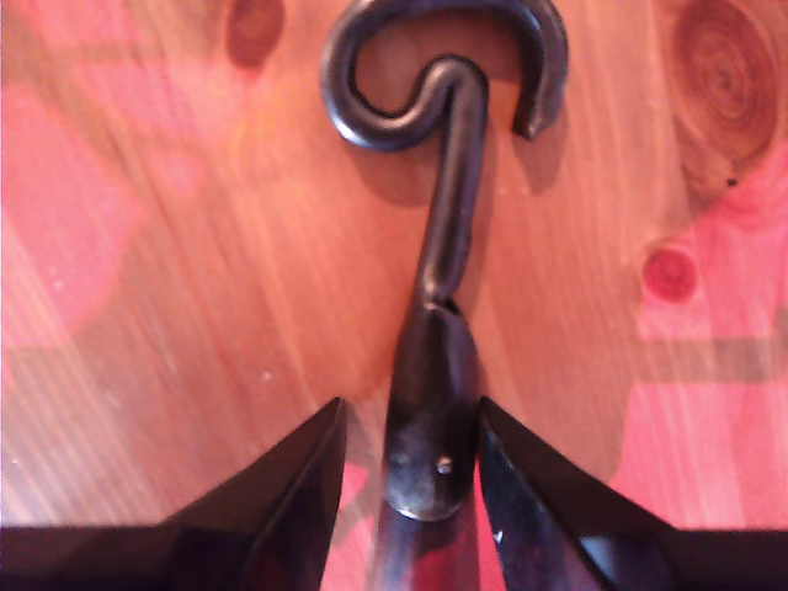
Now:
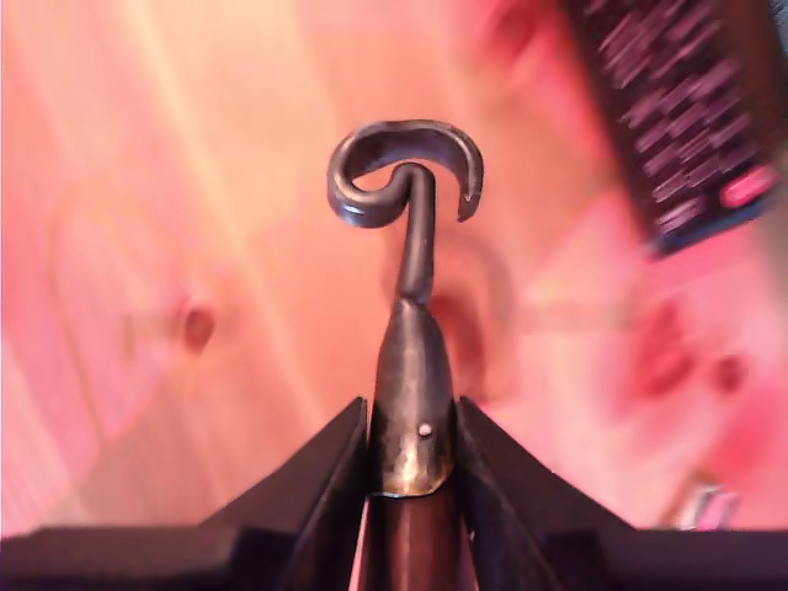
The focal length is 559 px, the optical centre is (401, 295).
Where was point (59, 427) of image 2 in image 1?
[16, 200]
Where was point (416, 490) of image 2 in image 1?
moved
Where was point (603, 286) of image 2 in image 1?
out of view
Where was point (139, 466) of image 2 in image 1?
[152, 275]
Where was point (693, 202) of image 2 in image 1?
out of view
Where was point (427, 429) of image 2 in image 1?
moved
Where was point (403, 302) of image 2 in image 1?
moved
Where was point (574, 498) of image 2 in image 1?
on the gripper
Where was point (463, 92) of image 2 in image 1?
out of view
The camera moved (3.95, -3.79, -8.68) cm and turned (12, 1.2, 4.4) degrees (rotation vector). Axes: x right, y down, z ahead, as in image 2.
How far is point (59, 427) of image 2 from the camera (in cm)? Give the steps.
Same point in image 1: (16, 200)
Lens distortion: small
With the camera's turn undone = (16, 200) rotated by (-12, -1.2, -4.4) degrees = (0, 348)
Disparity in y = 348 − 427 = -79 px
Pixels from centre = 348 − 295 = 53 px
Depth = (focal length × move down − pixels from centre × move ahead) / disparity = (559 × (-3.79) − 53 × (-8.68)) / (-79) = (-2118.61 − (-460.04)) / (-79) = -1658.57 / (-79) = 21.0 cm
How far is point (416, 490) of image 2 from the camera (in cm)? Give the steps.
Same point in image 1: it moved, so can't triangulate
Depth by eye ≈ 10.7 cm
